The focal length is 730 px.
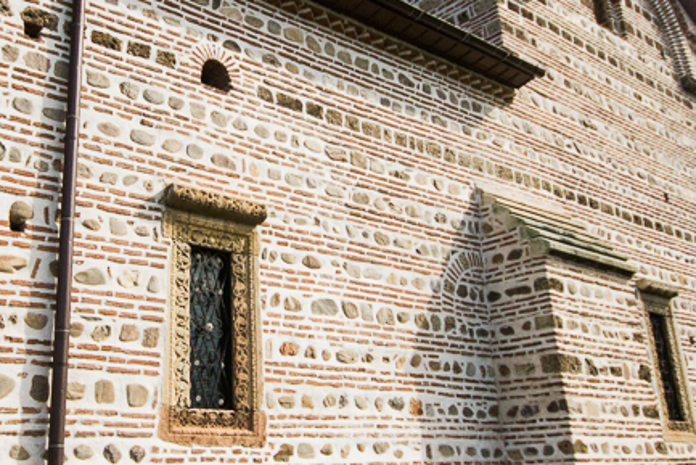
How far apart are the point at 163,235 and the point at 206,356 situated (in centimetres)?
87

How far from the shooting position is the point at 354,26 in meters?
6.74

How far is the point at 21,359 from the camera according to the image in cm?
388

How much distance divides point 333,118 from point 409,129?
0.97 meters

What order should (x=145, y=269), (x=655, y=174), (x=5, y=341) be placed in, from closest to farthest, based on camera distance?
(x=5, y=341)
(x=145, y=269)
(x=655, y=174)

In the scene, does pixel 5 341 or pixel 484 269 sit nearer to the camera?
pixel 5 341

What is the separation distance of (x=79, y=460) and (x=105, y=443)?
0.18 meters

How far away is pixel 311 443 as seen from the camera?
527 cm

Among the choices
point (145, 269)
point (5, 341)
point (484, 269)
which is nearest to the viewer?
point (5, 341)

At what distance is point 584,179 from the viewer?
901cm

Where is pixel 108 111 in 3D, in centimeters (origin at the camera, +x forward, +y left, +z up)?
(467, 161, 81)

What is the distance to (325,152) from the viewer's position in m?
6.11

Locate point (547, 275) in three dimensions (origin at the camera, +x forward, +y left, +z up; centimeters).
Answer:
(677, -167, -36)

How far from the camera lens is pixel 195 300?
494 cm

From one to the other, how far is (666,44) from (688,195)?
2.63 metres

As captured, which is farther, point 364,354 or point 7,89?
point 364,354

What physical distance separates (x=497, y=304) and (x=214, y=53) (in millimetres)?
3496

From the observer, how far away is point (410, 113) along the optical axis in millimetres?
7056

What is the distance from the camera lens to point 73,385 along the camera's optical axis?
13.3 feet

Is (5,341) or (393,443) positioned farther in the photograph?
(393,443)

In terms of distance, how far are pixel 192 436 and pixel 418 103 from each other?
3.98 metres

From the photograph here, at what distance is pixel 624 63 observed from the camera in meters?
10.7

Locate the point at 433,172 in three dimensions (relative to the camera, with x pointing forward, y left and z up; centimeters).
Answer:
(707, -76, 57)
